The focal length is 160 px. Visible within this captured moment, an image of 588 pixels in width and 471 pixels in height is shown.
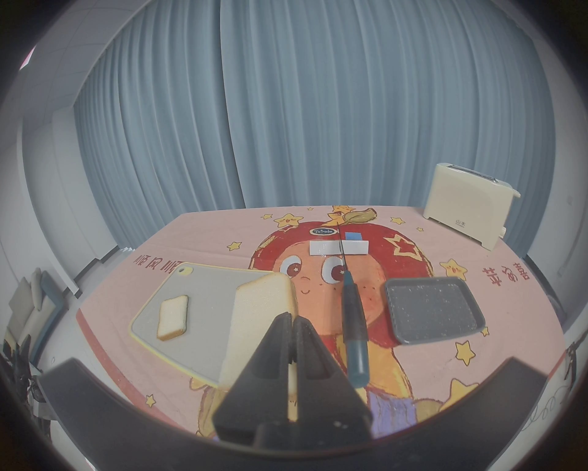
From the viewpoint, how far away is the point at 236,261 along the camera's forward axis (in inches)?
12.71

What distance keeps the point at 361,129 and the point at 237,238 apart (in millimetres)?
847

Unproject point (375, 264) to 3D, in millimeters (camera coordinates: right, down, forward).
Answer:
(151, 53, 271)

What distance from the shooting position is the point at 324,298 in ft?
0.75

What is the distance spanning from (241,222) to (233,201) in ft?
2.30

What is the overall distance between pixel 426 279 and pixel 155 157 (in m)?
1.77

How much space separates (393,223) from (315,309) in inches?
12.56

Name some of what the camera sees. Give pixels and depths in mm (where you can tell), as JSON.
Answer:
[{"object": "dark tray", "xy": [434, 308]}, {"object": "knife", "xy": [354, 318], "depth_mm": 140}]

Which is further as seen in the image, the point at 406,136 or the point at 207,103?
the point at 207,103

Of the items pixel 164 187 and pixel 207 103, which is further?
pixel 164 187

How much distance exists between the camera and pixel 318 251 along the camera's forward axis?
1.013ft

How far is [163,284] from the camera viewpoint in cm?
27.5

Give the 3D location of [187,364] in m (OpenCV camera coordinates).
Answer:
(-0.139, 0.169, 0.149)

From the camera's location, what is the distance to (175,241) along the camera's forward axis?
426 mm

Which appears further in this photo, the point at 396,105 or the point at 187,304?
the point at 396,105

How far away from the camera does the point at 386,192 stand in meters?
0.90

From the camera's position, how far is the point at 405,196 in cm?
88.7

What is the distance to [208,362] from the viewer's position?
0.505 feet
